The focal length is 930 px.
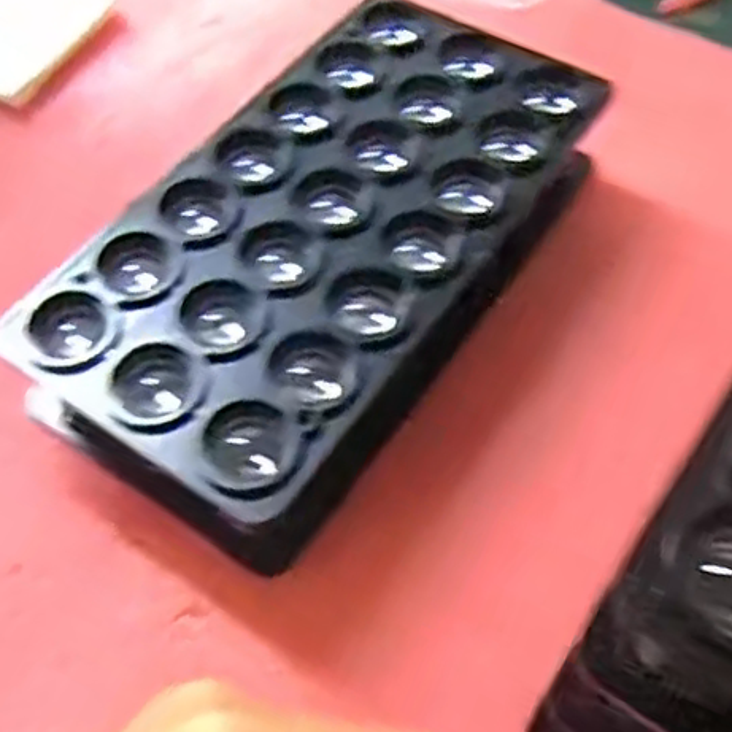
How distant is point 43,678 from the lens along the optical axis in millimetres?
241

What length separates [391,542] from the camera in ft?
0.86

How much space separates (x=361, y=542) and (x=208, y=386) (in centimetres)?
6.2

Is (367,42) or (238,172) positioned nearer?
(238,172)

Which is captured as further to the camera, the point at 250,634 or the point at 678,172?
the point at 678,172

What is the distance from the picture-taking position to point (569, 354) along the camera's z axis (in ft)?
0.96

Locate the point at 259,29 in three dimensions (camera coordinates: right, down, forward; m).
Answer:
(-0.046, -0.145, 0.394)

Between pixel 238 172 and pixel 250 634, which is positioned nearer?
pixel 250 634

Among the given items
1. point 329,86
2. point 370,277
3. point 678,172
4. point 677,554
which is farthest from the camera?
point 678,172

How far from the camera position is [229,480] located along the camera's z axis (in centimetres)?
23.4

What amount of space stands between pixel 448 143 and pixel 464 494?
0.11 m

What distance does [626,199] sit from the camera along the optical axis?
332 millimetres

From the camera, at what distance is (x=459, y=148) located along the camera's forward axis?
299 mm

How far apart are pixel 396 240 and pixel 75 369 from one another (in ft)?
0.33

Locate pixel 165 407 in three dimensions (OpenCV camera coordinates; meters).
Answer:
(-0.053, 0.011, 0.246)

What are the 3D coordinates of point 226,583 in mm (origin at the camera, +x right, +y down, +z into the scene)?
(-39, 60, 257)

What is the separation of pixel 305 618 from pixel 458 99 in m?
0.17

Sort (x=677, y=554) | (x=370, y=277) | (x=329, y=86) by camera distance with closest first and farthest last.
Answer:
1. (x=677, y=554)
2. (x=370, y=277)
3. (x=329, y=86)

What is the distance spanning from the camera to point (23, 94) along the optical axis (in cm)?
35.9

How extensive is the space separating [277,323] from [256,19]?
197mm

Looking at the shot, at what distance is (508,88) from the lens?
31.4 cm

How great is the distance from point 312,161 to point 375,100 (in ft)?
0.12

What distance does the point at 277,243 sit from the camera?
0.907ft
